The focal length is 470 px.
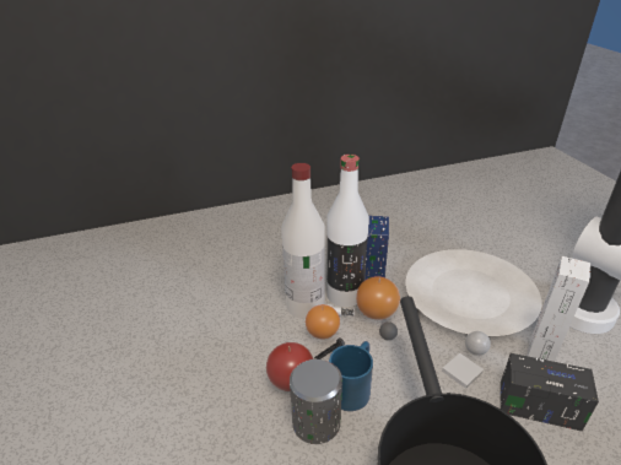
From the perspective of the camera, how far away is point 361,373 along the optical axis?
0.767 metres

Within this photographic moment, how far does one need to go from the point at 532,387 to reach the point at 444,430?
14.5 cm

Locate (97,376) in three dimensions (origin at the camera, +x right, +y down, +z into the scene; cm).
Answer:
(-35.8, 24.3, 80.5)

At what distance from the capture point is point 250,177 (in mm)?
1249

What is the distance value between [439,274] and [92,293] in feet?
2.370

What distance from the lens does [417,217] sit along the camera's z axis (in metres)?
1.200

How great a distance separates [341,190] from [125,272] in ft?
1.724

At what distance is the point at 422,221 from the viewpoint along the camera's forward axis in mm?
1185

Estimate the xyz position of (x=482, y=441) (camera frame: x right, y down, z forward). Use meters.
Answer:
(0.241, 0.291, 0.639)

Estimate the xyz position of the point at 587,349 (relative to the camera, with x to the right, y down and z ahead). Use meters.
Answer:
(0.499, 0.210, 0.825)

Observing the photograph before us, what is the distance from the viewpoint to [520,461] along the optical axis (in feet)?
1.926

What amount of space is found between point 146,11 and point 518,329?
948mm

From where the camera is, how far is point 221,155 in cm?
119.2

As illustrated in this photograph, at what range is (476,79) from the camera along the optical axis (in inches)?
51.85

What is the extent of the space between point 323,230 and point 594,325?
52.7cm

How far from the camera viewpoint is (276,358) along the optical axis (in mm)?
739

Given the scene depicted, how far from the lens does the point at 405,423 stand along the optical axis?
24.75 inches
